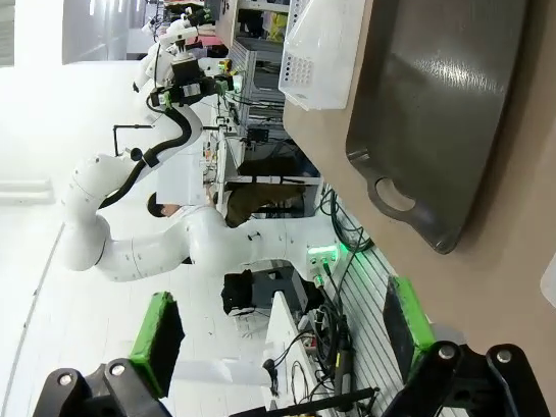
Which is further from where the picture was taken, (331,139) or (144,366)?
(331,139)

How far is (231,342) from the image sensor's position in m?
3.12

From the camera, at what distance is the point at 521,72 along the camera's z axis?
275 millimetres

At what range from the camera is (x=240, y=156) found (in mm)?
2834

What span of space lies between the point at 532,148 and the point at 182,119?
65.0cm

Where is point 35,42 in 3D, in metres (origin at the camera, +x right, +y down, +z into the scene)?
(-2.959, -2.034, 3.502)

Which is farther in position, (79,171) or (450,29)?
(79,171)

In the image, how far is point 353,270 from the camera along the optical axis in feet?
2.94

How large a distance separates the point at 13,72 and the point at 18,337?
3.16m

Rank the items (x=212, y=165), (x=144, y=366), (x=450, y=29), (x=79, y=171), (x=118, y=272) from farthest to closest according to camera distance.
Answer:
(x=212, y=165) > (x=118, y=272) > (x=79, y=171) > (x=450, y=29) > (x=144, y=366)

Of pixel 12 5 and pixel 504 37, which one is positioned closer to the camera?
pixel 504 37

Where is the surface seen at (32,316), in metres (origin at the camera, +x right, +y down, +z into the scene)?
(-2.414, 1.064, 2.966)

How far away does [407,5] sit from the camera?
1.402ft

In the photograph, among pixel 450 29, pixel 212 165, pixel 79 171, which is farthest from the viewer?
pixel 212 165

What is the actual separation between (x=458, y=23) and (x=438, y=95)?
0.292ft

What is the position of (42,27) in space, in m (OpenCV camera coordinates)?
(-2.849, -2.204, 3.450)

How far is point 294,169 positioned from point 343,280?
2066mm

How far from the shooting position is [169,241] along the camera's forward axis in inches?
35.36

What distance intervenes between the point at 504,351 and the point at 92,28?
5787mm

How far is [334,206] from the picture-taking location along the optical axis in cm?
96.7

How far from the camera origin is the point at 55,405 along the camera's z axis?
0.07m

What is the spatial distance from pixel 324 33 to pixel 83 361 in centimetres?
326.6

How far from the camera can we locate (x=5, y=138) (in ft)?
12.55
